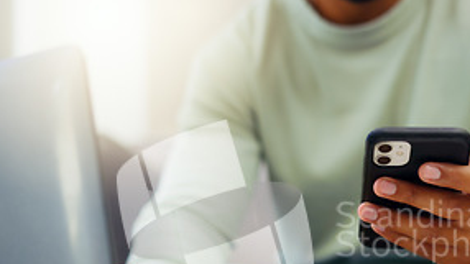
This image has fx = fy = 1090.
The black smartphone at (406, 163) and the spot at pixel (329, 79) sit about 0.61 m from each other.
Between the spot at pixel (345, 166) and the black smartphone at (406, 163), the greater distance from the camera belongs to the spot at pixel (345, 166).
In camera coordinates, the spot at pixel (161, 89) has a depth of 3.03 m.
